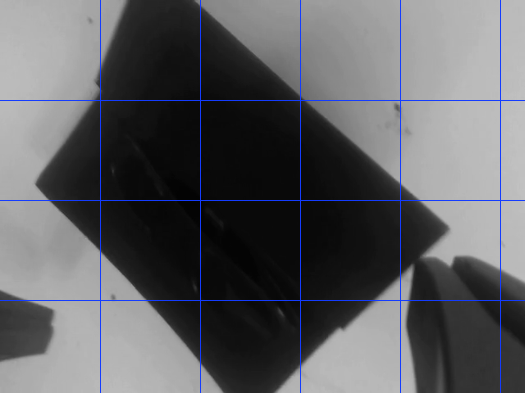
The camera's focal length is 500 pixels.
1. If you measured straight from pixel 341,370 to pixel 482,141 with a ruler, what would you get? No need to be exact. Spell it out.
One hundred forty-one millimetres
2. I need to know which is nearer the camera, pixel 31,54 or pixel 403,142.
Pixel 403,142
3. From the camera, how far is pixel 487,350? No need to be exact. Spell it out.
Seventy-seven millimetres
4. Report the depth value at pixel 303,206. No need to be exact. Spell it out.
Two hundred twenty-nine millimetres
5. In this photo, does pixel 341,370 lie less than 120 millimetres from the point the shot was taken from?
No
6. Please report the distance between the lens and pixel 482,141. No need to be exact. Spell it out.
Two hundred fifty-four millimetres
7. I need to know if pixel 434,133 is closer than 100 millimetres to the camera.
No
